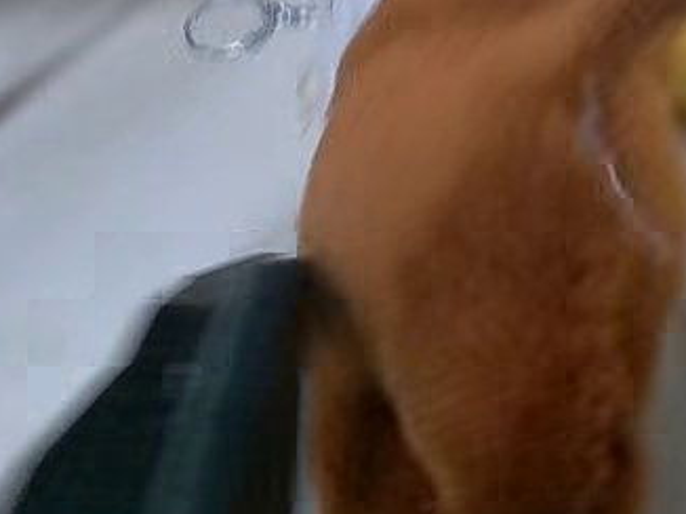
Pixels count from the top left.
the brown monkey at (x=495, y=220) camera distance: 0.071 m
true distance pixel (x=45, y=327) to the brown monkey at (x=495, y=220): 0.090 m
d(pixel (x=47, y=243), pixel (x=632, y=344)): 0.107 m
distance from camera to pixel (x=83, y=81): 0.167 m
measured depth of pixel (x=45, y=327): 0.136 m
